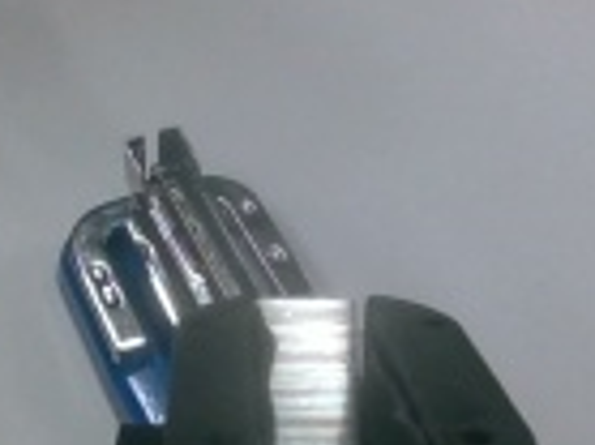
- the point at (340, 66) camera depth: 315 mm.
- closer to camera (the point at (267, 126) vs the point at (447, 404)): The point at (447, 404).
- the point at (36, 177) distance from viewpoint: 272 mm.
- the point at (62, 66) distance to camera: 306 mm.
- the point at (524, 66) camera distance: 322 mm.
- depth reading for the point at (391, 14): 336 mm.
